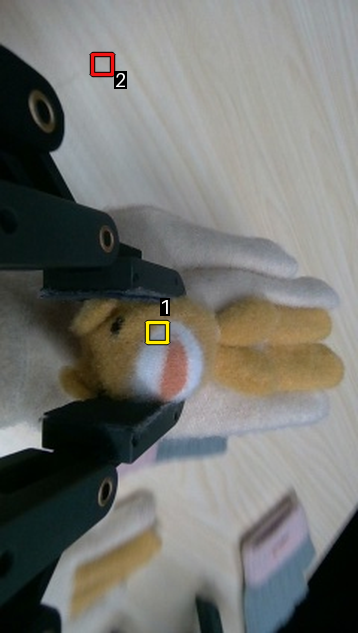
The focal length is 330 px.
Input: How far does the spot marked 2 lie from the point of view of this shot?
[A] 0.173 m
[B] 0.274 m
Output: A
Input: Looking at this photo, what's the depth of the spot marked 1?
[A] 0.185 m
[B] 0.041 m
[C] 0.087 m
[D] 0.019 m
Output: C
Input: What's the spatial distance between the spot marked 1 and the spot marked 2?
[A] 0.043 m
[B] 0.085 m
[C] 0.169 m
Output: C
